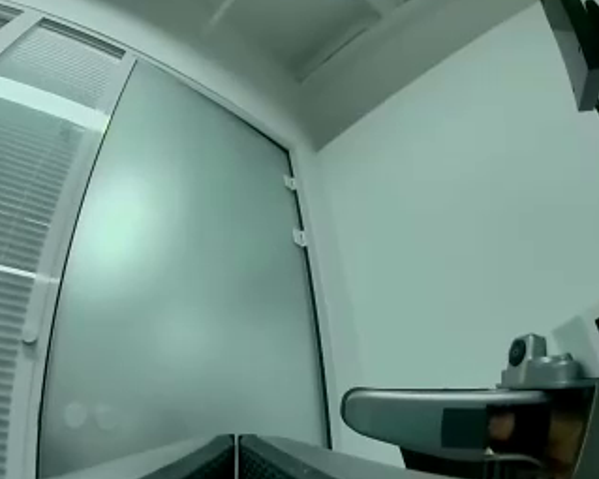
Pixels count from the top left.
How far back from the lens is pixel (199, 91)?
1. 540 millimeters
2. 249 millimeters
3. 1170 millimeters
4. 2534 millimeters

3

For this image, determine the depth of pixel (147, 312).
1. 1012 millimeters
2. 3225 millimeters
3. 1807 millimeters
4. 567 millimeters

4

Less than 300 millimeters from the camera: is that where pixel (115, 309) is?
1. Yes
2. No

2

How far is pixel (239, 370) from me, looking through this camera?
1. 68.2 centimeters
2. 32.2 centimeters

1

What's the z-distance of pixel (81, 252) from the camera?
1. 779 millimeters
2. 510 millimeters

2

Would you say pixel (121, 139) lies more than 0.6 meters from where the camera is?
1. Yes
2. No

1

